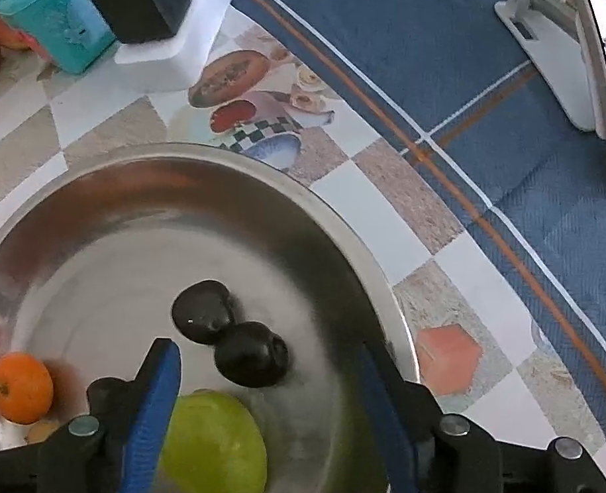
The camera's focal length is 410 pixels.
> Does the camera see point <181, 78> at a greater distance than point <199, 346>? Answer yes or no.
yes
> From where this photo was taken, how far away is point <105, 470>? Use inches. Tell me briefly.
Approximately 2.5 inches.
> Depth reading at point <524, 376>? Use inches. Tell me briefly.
Looks like 5.8 inches.
